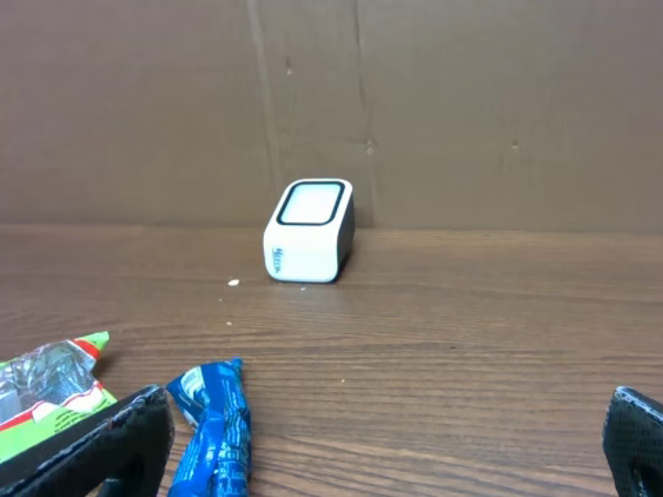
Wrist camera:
[request] Is the separation between the blue foil packet at column 213, row 471 and the tool tip below 0.4 m?
[reply] yes
[request] You're trying to reach the white rounded-square plastic scanner at column 311, row 227. Move left or right? Tell me briefly.
[reply] For the white rounded-square plastic scanner at column 311, row 227, it's left.
[request] Give the along-axis distance from the fingertip plane to the white rounded-square plastic scanner at column 311, row 227. Tell me briefly.
[reply] Close to 0.411 m.
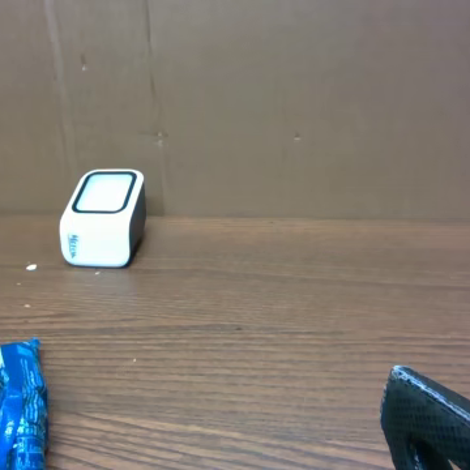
[request] Is the separation between the white rounded-square plastic scanner at column 105, row 216 and the tool tip below 0.58 m?
[reply] yes
[request] You're trying to reach the blue foil packet at column 5, row 371. Move left or right? Tell me briefly.
[reply] For the blue foil packet at column 5, row 371, it's left.
[request] Give the along-axis distance from the fingertip plane to the blue foil packet at column 5, row 371. Tell me briefly.
[reply] Close to 0.163 m.
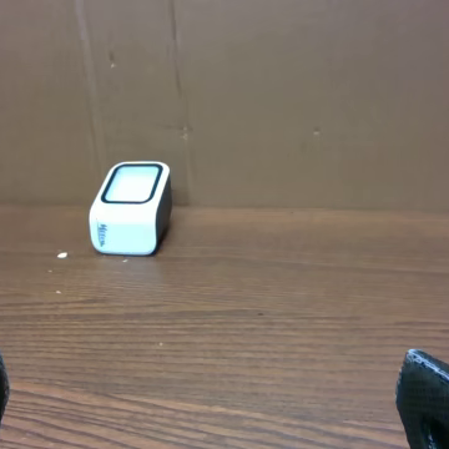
[request] Is the separation between the white rounded-square plastic scanner at column 130, row 211 and the tool tip below 0.2 m?
[reply] no
